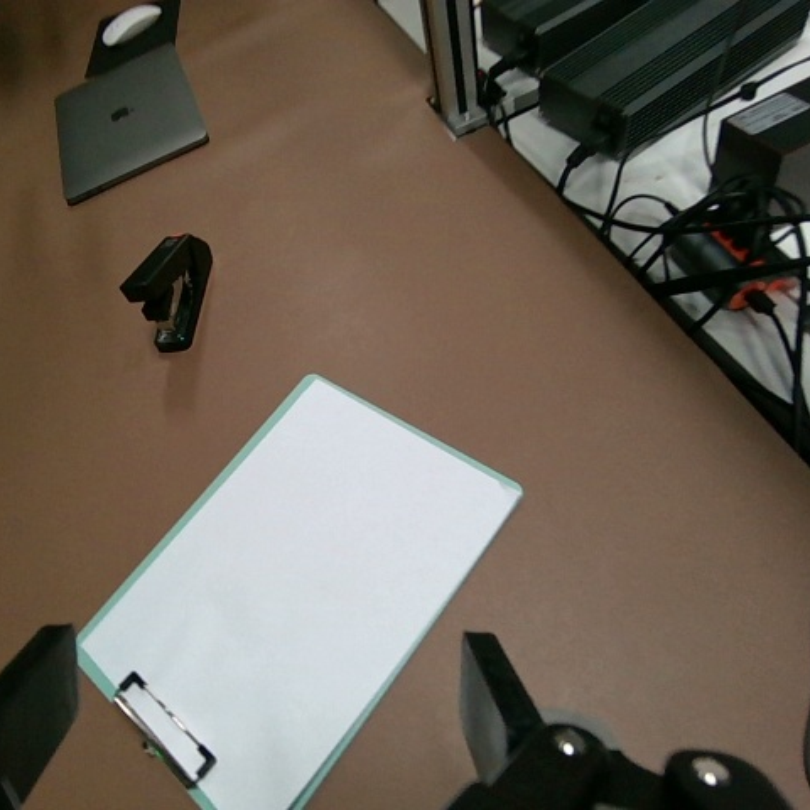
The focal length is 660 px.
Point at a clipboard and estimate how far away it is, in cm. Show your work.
Location: (299, 583)
Edges: (168, 754), (404, 422)
Apparent span = √((404 - 168)² + (754 - 422)²) = 407 px
Physical span ≈ 30.1 cm
Distance from the camera = focal length · physical span / apparent span = 660 · 30.1 / 407 = 48.8 cm
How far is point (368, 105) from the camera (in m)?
0.818
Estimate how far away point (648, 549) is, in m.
0.437
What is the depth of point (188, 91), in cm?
94.5
